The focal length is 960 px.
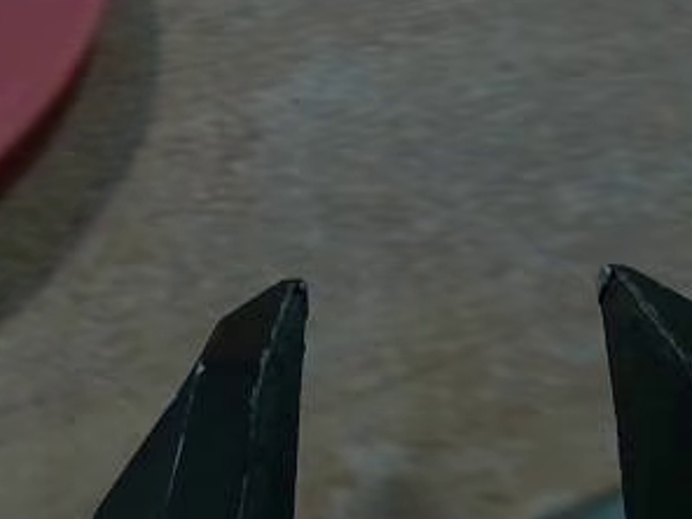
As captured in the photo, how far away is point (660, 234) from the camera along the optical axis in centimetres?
19.7

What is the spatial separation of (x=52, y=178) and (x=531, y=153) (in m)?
0.102

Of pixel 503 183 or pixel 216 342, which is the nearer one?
pixel 216 342

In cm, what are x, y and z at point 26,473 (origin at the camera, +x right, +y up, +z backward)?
(-5.2, -3.5, -16.1)

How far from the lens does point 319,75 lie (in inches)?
8.70

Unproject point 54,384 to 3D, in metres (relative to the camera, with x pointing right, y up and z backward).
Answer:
(-0.051, -0.022, -0.171)

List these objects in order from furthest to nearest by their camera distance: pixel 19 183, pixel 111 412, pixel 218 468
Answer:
1. pixel 19 183
2. pixel 111 412
3. pixel 218 468

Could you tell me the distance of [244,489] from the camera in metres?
0.076

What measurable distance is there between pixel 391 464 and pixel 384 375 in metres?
0.017

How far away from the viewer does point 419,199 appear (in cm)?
20.0

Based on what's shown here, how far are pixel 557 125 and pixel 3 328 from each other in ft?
0.405

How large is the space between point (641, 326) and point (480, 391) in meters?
0.080

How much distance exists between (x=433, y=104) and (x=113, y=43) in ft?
0.251

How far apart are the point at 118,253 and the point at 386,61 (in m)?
0.079

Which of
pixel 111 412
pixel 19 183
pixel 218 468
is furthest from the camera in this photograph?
pixel 19 183

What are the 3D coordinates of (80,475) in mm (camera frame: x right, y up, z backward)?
(-43, -35, -162)

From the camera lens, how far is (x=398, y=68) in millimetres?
224

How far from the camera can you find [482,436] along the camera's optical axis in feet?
0.555

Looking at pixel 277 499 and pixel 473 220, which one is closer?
pixel 277 499

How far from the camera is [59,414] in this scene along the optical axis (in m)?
0.168

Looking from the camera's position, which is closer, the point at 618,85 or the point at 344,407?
the point at 344,407

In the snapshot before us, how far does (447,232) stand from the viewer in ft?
0.639

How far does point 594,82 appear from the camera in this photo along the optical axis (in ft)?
0.736
